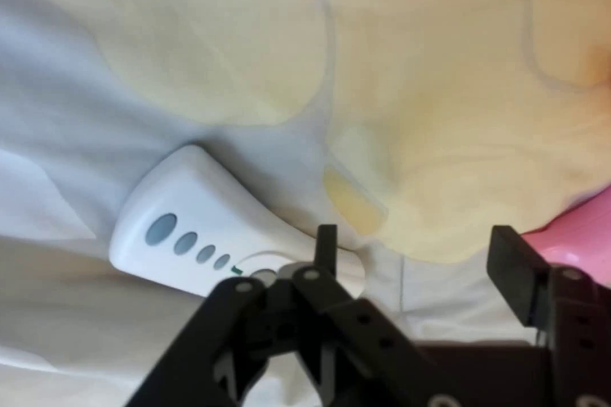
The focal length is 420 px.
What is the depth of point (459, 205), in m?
0.234
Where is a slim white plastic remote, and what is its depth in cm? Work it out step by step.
Pixel: (220, 222)
Edges: (172, 286), (248, 192)
Span in pixels = sqrt((248 - 172)^2 + (286 - 192)^2) = 121 px
Real span ≈ 5.5 cm
Depth = focal length * real span / span in pixels = 420 * 5.5 / 121 = 19.1 cm
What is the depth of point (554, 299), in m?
0.108
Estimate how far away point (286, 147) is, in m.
0.187
